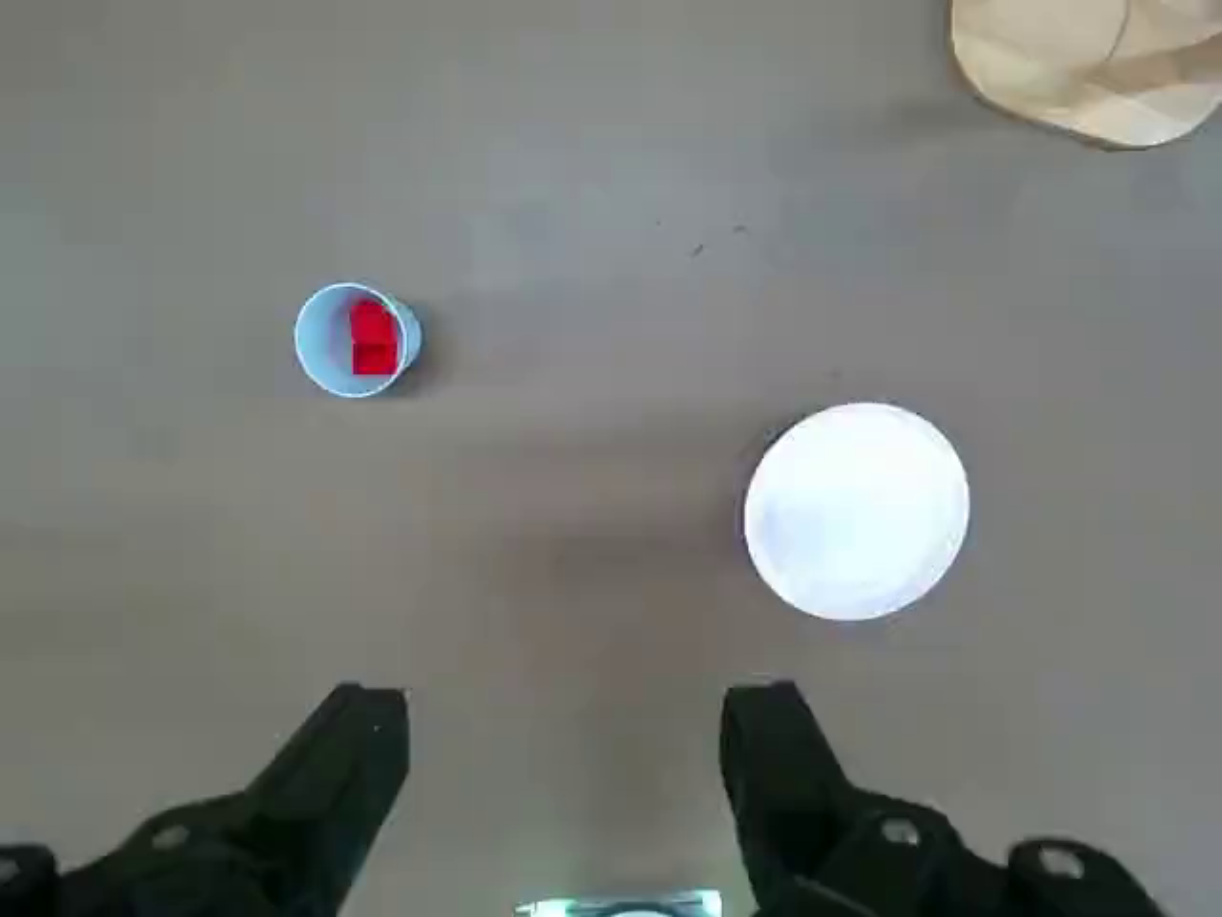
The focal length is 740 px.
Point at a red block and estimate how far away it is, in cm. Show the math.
Position in the image: (373, 341)
Opposite edges: (375, 298), (375, 375)
Apparent size = 375 - 298 = 77 px
Actual size: about 5.7 cm
Distance from the camera = focal length * actual size / apparent size = 740 * 5.7 / 77 = 54.8 cm
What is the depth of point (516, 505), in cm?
61.1
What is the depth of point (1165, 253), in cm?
57.6
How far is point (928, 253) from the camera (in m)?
0.57
